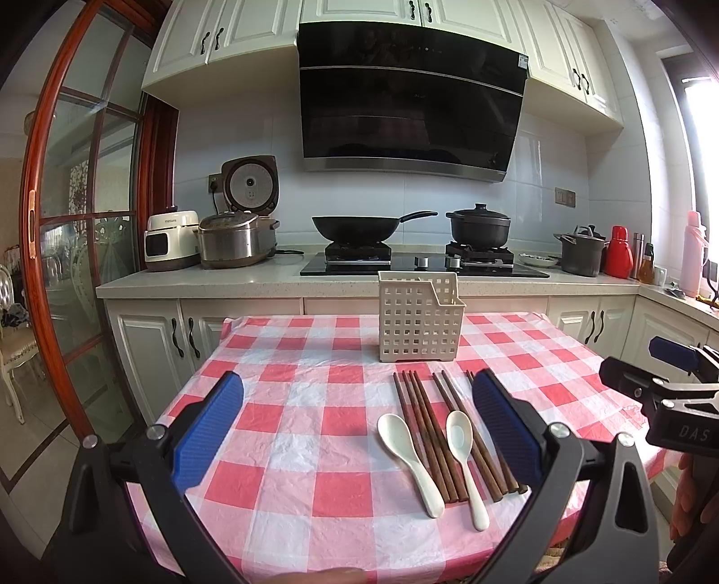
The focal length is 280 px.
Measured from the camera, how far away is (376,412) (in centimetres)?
34.6

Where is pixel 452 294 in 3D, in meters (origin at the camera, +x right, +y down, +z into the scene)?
(0.180, -0.001, 0.509)

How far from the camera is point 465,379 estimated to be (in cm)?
41.3

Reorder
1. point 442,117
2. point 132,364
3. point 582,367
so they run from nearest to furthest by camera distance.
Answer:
point 582,367
point 132,364
point 442,117

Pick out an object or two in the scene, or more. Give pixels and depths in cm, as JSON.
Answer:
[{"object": "red-checked tablecloth", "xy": [315, 395], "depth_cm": 38.2}, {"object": "kitchen counter", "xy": [225, 278], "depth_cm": 72.7}, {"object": "black pot", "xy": [479, 227], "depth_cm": 86.6}, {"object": "white lattice utensil holder", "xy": [418, 321], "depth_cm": 45.7}, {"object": "wok", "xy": [355, 227], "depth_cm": 83.6}]

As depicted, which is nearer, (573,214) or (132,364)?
(132,364)

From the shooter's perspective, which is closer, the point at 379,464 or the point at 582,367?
the point at 379,464

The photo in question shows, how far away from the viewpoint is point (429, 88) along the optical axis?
31.88 inches

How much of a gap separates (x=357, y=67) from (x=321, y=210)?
0.648 metres

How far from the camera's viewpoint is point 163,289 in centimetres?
66.5

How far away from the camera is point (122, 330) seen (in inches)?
28.03

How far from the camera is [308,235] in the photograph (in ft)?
4.029

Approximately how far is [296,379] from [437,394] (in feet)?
0.721

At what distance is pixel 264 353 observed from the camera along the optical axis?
1.642ft

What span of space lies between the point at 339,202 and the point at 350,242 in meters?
0.388

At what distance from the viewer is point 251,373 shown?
432 mm

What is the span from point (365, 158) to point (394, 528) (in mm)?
1152

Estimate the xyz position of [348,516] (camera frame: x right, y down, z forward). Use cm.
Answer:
(-0.9, 20.1, 19.3)
